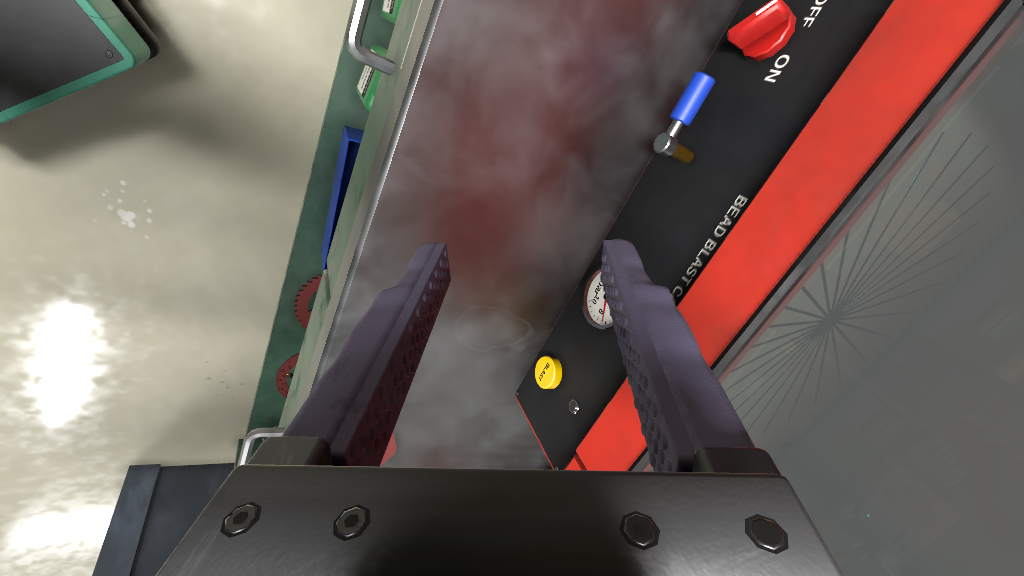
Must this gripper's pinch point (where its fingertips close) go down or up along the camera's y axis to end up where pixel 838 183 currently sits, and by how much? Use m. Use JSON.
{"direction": "up", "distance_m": 0.045}

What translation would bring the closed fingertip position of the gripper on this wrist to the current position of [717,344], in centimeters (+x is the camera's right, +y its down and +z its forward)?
(12.4, 4.6, 9.9)

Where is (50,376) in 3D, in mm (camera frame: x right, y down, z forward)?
(-1229, 236, 1131)

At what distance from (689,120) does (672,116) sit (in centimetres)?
1.2

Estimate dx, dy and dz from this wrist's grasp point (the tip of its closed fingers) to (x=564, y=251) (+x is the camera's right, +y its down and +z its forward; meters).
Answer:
(0.045, -0.024, 0.234)

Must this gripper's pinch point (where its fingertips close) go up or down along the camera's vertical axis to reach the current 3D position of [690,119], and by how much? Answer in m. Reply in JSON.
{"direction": "up", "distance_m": 0.109}

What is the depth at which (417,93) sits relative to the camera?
0.910ft

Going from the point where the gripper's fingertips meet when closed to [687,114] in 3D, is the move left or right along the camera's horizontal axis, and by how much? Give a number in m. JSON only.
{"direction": "right", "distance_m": 0.118}

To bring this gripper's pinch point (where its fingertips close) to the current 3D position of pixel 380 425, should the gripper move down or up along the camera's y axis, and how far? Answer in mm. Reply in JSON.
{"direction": "down", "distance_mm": 42}

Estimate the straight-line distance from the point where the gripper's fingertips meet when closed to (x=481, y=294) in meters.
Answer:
0.228

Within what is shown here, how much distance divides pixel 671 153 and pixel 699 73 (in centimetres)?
5.4

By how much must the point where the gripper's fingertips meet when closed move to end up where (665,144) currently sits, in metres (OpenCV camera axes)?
(0.106, -0.093, 0.140)

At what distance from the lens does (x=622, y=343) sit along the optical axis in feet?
0.400

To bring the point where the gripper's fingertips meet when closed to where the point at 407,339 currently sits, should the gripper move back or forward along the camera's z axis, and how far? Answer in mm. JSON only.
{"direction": "back", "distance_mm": 52}

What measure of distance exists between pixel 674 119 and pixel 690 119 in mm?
11

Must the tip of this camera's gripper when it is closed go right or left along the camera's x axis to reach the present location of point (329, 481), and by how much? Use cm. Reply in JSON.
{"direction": "left", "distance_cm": 3.1}

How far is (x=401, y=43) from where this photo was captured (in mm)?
353

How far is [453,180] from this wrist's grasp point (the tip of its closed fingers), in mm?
175

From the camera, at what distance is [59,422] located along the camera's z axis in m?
1.209

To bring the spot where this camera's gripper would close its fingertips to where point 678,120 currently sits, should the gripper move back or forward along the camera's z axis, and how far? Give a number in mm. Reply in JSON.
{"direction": "forward", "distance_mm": 134}
